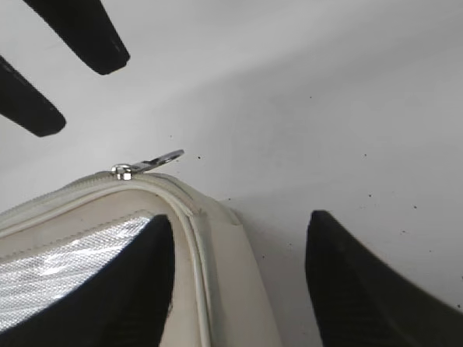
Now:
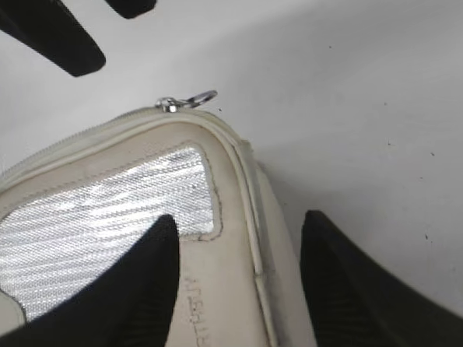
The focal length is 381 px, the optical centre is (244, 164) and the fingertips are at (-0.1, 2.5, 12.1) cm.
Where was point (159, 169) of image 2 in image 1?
[112, 239]
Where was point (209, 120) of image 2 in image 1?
[164, 189]
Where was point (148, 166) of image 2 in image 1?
[100, 235]
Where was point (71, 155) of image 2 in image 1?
[20, 224]
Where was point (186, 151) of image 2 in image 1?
[139, 220]
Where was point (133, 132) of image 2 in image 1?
[85, 200]
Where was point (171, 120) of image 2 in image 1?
[125, 187]
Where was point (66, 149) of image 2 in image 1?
[18, 217]
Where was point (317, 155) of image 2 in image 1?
[296, 206]
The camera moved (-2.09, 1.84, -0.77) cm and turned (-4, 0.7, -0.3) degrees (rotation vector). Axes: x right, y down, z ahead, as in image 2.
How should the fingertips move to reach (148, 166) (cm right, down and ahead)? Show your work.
In image 1: (100, 235)
Lens distortion: small
Corrected for the turn = (100, 235) rotated by (4, -0.7, 0.3) degrees = (96, 207)
Parallax in x = 96 - 148 = -52 px
Pixels from centre = 96 - 244 = -148 px
Depth = (focal length · move right - pixels from centre · move ahead) / parallax = (381 · (-2.09) - (-148) · (-0.77)) / (-52) = (-796.29 - 113.96) / (-52) = -910.25 / (-52) = 17.5 cm
Right of the camera = (x - centre x) · depth / focal length = (148 - 244) · 17.5 / 381 = -4.4 cm
Down from the camera = (y - centre y) · depth / focal length = (166 - 164) · 17.5 / 381 = 0.1 cm
From the fingertips = (right, down, depth) - fingertips = (-4.4, 0.1, 17.5) - (-0.1, 2.5, 12.1) = (-4.3, -2.4, 5.4) cm
Would the fingertips close on that exact spot? no
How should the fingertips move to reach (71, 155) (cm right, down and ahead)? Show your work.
In image 1: (20, 224)
Lens distortion: small
Corrected for the turn = (20, 224) rotated by (4, -0.7, 0.3) degrees = (15, 196)
Parallax in x = 15 - 71 = -56 px
Pixels from centre = 15 - 244 = -229 px
Depth = (focal length · move right - pixels from centre · move ahead) / parallax = (381 · (-2.09) - (-229) · (-0.77)) / (-56) = (-796.29 - 176.33) / (-56) = -972.62 / (-56) = 17.4 cm
Right of the camera = (x - centre x) · depth / focal length = (71 - 244) · 17.4 / 381 = -7.9 cm
Down from the camera = (y - centre y) · depth / focal length = (155 - 164) · 17.4 / 381 = -0.4 cm
From the fingertips = (right, down, depth) - fingertips = (-7.9, -0.4, 17.4) - (-0.1, 2.5, 12.1) = (-7.8, -2.9, 5.3) cm
Would the fingertips close on that exact spot? no
